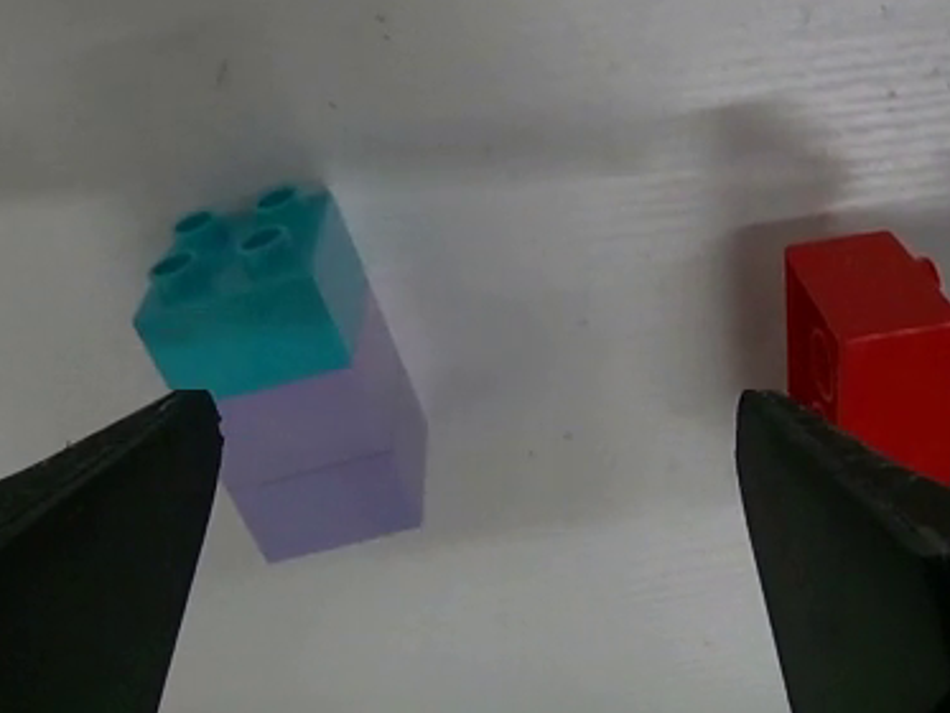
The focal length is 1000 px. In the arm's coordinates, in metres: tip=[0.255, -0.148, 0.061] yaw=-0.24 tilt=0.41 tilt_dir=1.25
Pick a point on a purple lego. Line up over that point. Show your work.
Purple lego: pixel (324, 451)
Where the gripper would land: (469, 264)
Offset right in the picture ≈ -0.027 m
Offset up in the picture ≈ -0.022 m
Picture right, in the arm's axes = (cos(yaw), sin(yaw)) = (cos(-0.24), sin(-0.24)) = (0.971, -0.238)
Picture up, in the arm's axes = (-sin(yaw), cos(yaw)) = (0.238, 0.971)
Move = offset right · picture right + offset up · picture up = -0.027 · (0.971, -0.238) + (-0.022) · (0.238, 0.971) = (-0.031, -0.015) m
Goal = tip + move = (0.255, -0.148) + (-0.031, -0.015) = (0.224, -0.163) m
Distance to move = √((-0.031)² + (-0.015)²) = 0.034 m
Lined up to begin with (within 0.02 m)? 0.034 ≥ 0.02, so no
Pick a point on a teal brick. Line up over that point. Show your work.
Teal brick: pixel (255, 299)
Where the gripper would land: (469, 264)
Offset right in the picture ≈ -0.034 m
Offset up in the picture ≈ 0.009 m, ignoring height (the point only appears below the landing spot because of the viewpoint)
Picture right, in the arm's axes = (cos(yaw), sin(yaw)) = (cos(-0.24), sin(-0.24)) = (0.971, -0.238)
Picture up, in the arm's axes = (-sin(yaw), cos(yaw)) = (0.238, 0.971)
Move = offset right · picture right + offset up · picture up = -0.034 · (0.971, -0.238) + 0.009 · (0.238, 0.971) = (-0.031, 0.017) m
Goal = tip + move = (0.255, -0.148) + (-0.031, 0.017) = (0.224, -0.131) m
Distance to move = √((-0.031)² + 0.017²) = 0.035 m
Lined up to begin with (within 0.02 m)? 0.035 ≥ 0.02, so no
